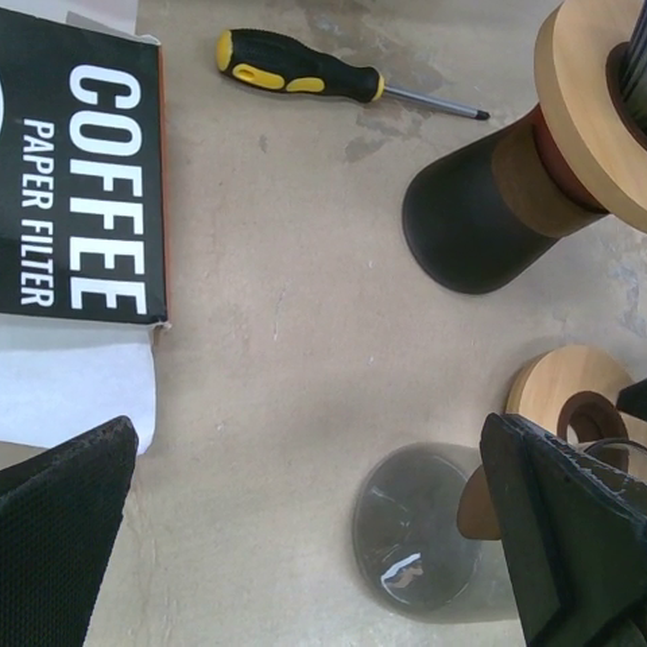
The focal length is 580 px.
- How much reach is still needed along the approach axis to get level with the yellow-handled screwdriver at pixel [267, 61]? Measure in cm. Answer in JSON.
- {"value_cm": 23.6}
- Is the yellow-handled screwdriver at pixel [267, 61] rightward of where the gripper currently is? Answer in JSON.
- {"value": false}
